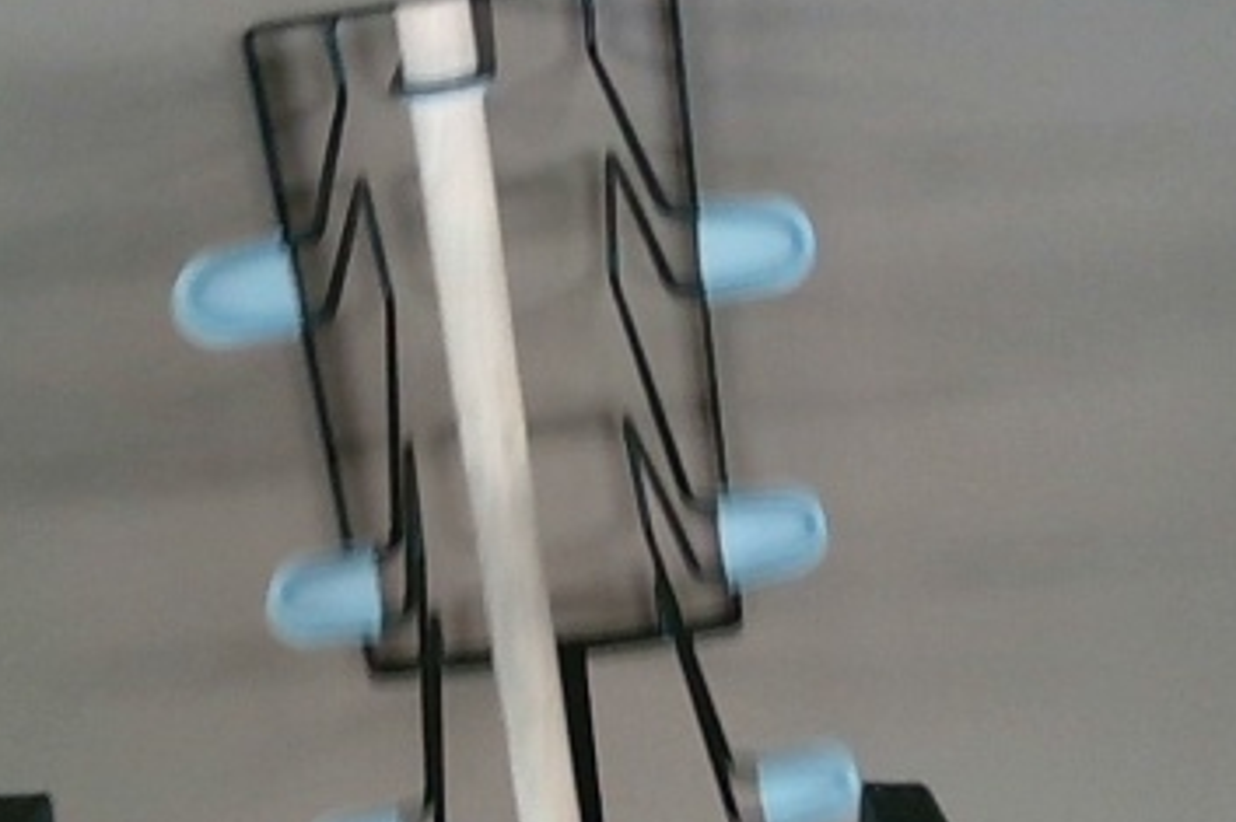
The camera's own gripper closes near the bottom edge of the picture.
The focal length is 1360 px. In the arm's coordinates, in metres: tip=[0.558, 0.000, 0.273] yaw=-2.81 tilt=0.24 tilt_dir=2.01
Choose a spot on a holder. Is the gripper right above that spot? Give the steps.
Holder: at (488, 358)
Where the gripper would land: (481, 434)
Gap right in the image ≈ 0.002 m
Gap up in the image ≈ 0.016 m
Image right, in the arm's axes = (cos(yaw), sin(yaw)) = (cos(-2.81), sin(-2.81)) = (-0.946, -0.326)
Image up, in the arm's axes = (-sin(yaw), cos(yaw)) = (0.326, -0.946)
Move = gap right × image right + gap up × image up = 0.002 × (-0.946, -0.326) + 0.016 × (0.326, -0.946) = (0.003, -0.016) m
Target = tip + move = (0.558, 0.000) + (0.003, -0.016) = (0.561, -0.016) m
Distance to move = √(0.003² + (-0.016)²) = 0.016 m
Lined up (within 0.02 m)? 0.016 < 0.02, so yes
